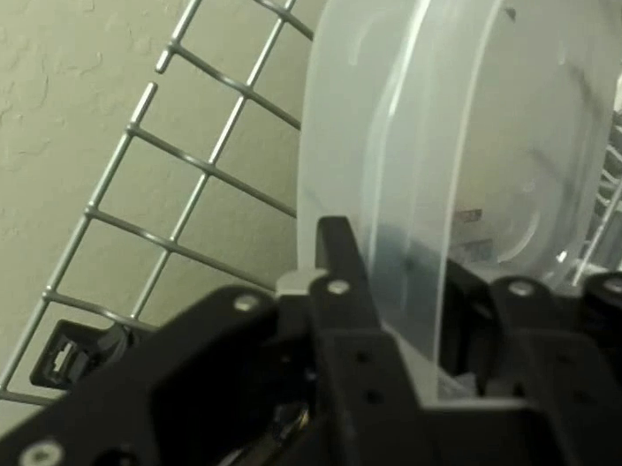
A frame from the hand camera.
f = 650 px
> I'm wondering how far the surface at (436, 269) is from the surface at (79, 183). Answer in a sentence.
The surface at (79, 183) and the surface at (436, 269) are 31.3 cm apart.
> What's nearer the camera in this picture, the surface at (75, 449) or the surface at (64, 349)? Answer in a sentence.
Of the surface at (75, 449) and the surface at (64, 349), the one in front from the camera's view is the surface at (75, 449).
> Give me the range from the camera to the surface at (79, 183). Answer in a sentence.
The estimated depth of the surface at (79, 183) from the camera is 40.0 cm.
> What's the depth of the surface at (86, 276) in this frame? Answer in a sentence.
The camera is separated from the surface at (86, 276) by 42.5 cm.
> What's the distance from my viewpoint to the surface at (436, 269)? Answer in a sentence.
Relative to the camera, the surface at (436, 269) sits at a depth of 14.2 cm.
